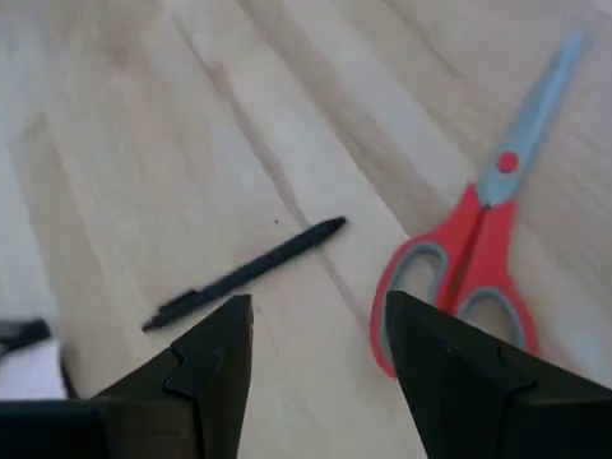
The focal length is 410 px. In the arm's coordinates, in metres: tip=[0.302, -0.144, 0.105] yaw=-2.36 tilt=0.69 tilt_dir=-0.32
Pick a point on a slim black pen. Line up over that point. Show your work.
Slim black pen: at (245, 270)
Going straight down, the gripper lands at: (376, 323)
Gap right in the image: about -0.074 m
Gap up in the image: about 0.032 m
Image right, in the arm's axes = (cos(yaw), sin(yaw)) = (cos(-2.36), sin(-2.36)) = (-0.710, -0.704)
Image up, in the arm's axes = (-sin(yaw), cos(yaw)) = (0.704, -0.710)
Move = gap right * image right + gap up * image up = -0.074 * (-0.710, -0.704) + 0.032 * (0.704, -0.710) = (0.075, 0.029) m
Target = tip + move = (0.302, -0.144) + (0.075, 0.029) = (0.377, -0.115) m
Distance to move = sqrt(0.075^2 + 0.029^2) = 0.080 m
Already lined up (within 0.02 m)? 0.080 >= 0.02, so no
